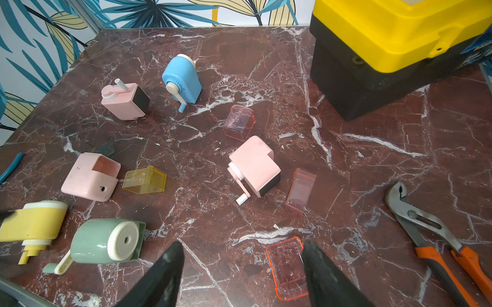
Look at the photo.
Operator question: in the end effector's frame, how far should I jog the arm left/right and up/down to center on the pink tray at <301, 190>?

0.086 m right and 0.074 m down.

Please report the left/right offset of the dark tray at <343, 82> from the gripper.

0.173 m right.

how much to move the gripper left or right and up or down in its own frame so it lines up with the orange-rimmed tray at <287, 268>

0.068 m right and 0.175 m down.

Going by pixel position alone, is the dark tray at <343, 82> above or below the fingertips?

Above.

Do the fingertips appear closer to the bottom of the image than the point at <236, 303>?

No.

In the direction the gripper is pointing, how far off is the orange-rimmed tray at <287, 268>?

Approx. 0.097 m.

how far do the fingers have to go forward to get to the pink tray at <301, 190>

Approx. 0.141 m.

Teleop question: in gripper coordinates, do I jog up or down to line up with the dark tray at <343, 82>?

Up.

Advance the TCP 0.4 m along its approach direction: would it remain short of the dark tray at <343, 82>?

No.

